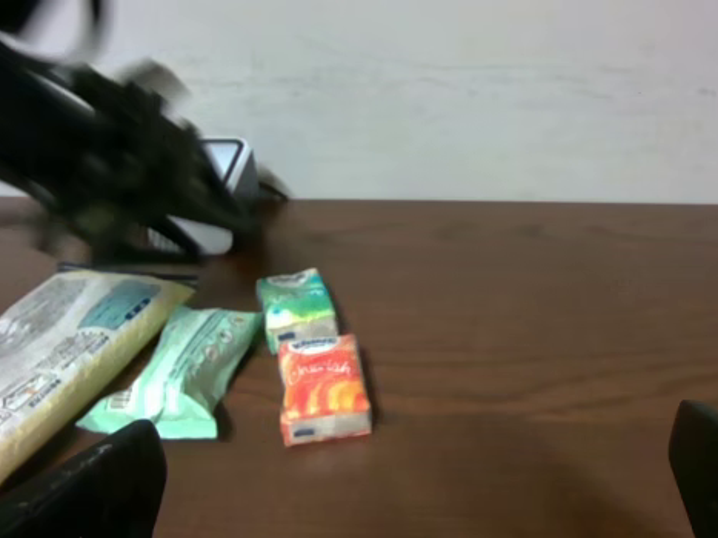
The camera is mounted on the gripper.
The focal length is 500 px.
Prompt: Pulling a string tight with the pale green pouch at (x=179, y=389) as the anchor and the packet at (x=325, y=414) as the far end, which way does it stretch in the image, left or right?
Response: right

Prompt: Which way would you flick the packet at (x=325, y=414), right or left from the camera's view, to shrink its gap to the pale green pouch?
Response: left

